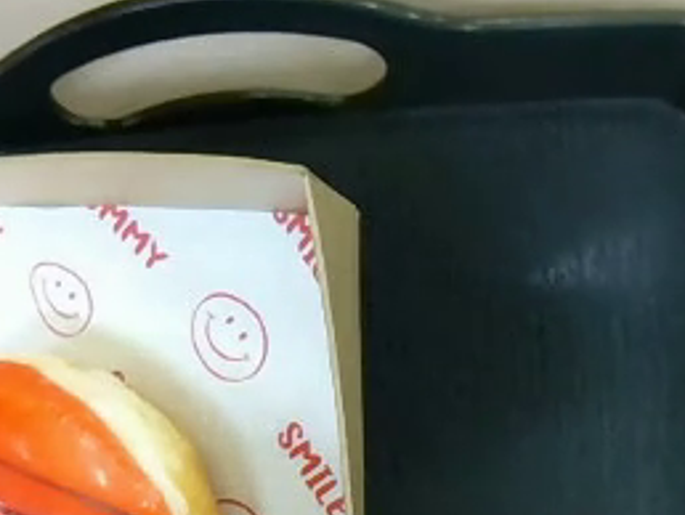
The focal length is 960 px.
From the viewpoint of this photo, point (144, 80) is 0.244 m away.
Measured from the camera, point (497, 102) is 0.240 m away.
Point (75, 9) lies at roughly 0.251 m from the camera.
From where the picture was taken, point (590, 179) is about 0.241 m away.
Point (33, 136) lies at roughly 0.250 m from the camera.
